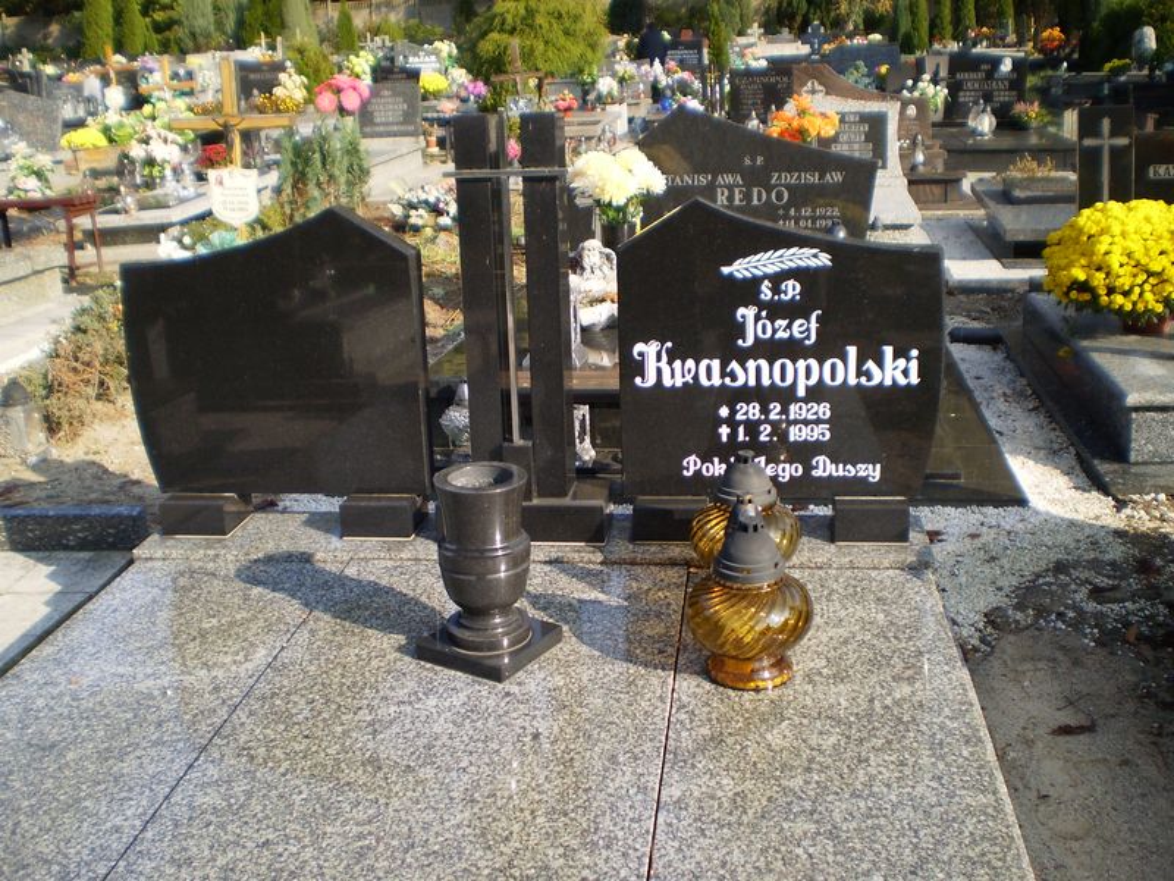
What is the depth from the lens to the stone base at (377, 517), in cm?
281.9
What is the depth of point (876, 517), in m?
2.701
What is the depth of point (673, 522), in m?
2.758
